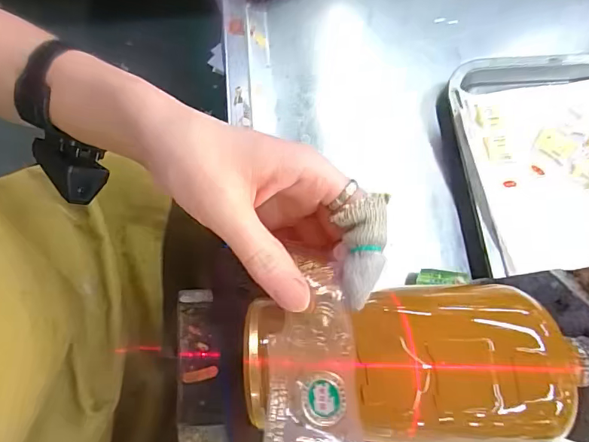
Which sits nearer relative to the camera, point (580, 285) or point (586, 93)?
point (580, 285)

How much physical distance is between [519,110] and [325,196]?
0.30 m

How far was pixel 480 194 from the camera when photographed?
1.301ft

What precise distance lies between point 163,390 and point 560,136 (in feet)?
1.54

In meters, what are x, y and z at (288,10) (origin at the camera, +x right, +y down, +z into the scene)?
(-0.009, -0.222, 0.430)

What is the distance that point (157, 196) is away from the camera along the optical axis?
467mm

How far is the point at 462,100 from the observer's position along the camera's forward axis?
16.32 inches

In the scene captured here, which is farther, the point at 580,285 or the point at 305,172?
the point at 580,285

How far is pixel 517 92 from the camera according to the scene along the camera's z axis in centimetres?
43.5

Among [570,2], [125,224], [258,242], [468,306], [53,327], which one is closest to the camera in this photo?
[258,242]

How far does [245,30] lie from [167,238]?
24.7 cm

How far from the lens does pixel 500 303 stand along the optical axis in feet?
0.85

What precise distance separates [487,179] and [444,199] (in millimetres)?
42

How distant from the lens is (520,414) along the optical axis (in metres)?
0.24

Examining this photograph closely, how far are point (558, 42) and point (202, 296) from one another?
483 millimetres

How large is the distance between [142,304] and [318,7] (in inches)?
14.97

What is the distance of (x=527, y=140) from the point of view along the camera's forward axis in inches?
16.73

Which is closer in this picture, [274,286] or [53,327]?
[274,286]

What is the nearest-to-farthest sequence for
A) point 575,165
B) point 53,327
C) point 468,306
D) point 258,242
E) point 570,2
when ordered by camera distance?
point 258,242
point 53,327
point 468,306
point 575,165
point 570,2

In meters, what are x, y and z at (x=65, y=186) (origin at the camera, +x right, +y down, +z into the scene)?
(-0.167, -0.025, 0.283)

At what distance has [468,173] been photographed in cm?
40.2

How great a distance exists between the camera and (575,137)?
43.3cm

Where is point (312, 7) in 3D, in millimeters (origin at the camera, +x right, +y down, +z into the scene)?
(16, -225, 434)
